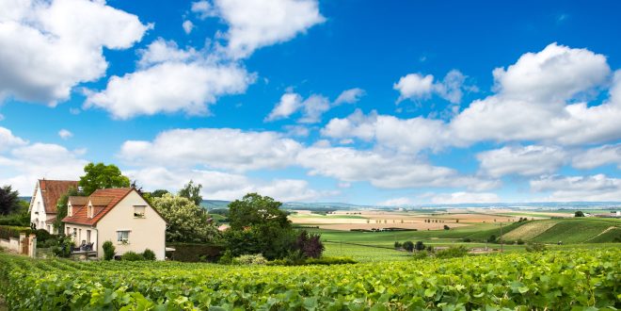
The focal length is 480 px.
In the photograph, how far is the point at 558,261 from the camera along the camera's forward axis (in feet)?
51.8

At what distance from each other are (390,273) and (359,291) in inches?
241

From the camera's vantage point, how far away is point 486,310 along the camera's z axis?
15.0ft

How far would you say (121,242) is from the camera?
166 feet

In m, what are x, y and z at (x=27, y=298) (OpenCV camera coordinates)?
(-7.12, 3.59, 12.02)

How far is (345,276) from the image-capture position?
1347 cm

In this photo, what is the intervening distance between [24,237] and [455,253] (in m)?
41.9

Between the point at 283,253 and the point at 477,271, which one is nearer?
the point at 477,271

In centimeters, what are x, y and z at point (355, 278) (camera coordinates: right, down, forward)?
(119, 327, 1271)

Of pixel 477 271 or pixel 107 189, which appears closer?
pixel 477 271

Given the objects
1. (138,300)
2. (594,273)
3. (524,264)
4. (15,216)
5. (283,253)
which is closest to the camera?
(138,300)

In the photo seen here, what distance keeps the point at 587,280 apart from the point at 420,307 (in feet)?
13.3

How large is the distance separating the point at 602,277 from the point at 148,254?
49128mm

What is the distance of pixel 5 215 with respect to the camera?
3093 inches

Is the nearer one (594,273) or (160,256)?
(594,273)

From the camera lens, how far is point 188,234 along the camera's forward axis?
63.9m

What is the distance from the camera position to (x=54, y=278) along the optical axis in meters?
11.4

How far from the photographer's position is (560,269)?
1039 cm

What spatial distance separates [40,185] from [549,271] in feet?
257

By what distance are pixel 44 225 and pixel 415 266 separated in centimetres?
6602

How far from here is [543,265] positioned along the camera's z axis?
12.6 m

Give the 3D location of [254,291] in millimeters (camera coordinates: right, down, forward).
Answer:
(-1105, 2683, 9422)

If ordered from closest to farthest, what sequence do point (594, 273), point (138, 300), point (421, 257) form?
1. point (138, 300)
2. point (594, 273)
3. point (421, 257)
